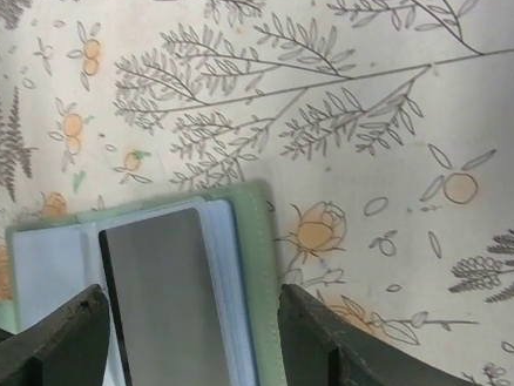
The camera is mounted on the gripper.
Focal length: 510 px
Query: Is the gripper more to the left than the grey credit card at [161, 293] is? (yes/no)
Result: No
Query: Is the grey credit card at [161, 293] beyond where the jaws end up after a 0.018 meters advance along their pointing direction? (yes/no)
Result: Yes
